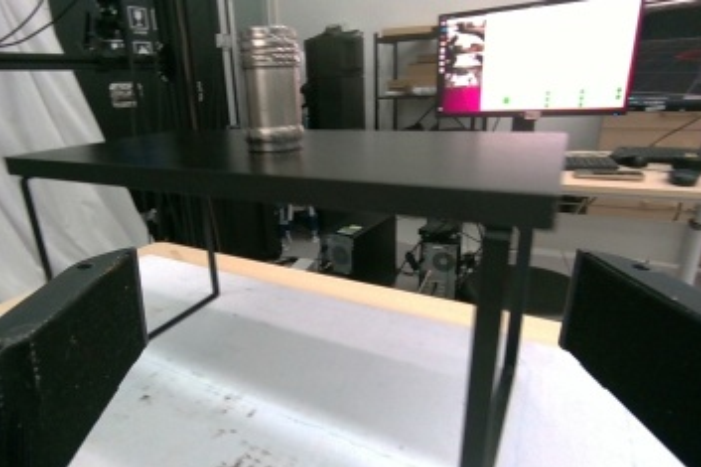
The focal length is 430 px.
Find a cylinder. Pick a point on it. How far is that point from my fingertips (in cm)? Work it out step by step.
Where the fingertips would meet: pixel (345, 262), depth ≈ 11.2 cm
Cylinder: pixel (269, 42), depth ≈ 27.4 cm
Forward = object depth - fingertip depth = 27.4 - 11.2 = 16.2 cm
Right of the fingertips ≈ -3.6 cm
Down from the fingertips ≈ -13.0 cm
Straight-line distance = √(forward² + right² + down²) = √(16.2² + (-3.6)² + (-13.0)²) = 21.1 cm
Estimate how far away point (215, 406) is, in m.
0.375
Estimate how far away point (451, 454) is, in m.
0.315
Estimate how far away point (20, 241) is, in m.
1.684
